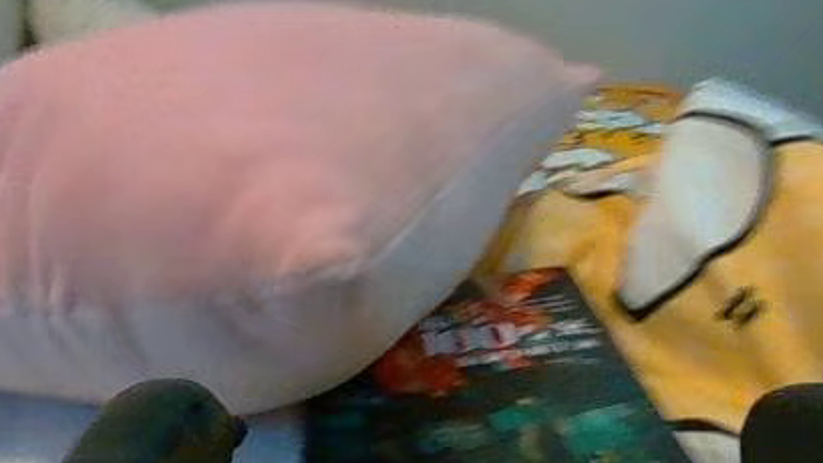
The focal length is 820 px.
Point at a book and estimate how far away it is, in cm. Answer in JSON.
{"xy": [504, 431], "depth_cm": 30.8}
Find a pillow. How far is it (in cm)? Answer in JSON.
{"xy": [226, 198], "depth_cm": 23.0}
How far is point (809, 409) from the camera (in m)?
0.093
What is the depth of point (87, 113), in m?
0.260
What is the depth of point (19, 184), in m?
0.256
